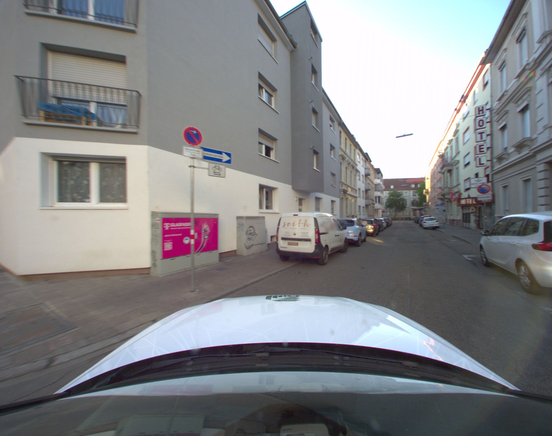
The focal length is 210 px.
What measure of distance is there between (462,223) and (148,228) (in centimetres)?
3229

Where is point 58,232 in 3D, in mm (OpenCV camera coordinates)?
(-5400, 369, 5028)

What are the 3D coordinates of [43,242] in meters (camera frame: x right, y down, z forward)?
(-5.68, 0.62, 4.97)

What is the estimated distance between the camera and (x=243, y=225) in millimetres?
8223

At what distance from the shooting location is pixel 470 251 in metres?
9.37

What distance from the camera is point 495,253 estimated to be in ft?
18.4

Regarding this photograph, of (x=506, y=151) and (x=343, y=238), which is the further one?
(x=506, y=151)

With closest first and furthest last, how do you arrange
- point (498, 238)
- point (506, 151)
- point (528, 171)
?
1. point (498, 238)
2. point (528, 171)
3. point (506, 151)

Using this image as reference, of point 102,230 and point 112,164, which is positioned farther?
point 112,164

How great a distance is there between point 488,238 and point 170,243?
913cm

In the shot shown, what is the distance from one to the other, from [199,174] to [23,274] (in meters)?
5.01

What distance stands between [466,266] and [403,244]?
4.97 meters

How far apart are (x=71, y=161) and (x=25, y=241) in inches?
84.2

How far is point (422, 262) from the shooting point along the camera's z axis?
6989 millimetres

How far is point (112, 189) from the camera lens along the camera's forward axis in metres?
5.65

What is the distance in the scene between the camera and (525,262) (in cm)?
414

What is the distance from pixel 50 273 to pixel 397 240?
15586mm

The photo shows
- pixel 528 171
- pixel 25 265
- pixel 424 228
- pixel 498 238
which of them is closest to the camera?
pixel 25 265

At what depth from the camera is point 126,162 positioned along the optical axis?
566 centimetres

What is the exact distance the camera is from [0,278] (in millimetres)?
5340

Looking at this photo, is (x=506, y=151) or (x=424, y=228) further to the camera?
(x=424, y=228)

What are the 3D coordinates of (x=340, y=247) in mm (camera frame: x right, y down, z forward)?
(2548, 1294, 8731)

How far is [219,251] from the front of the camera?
23.8ft
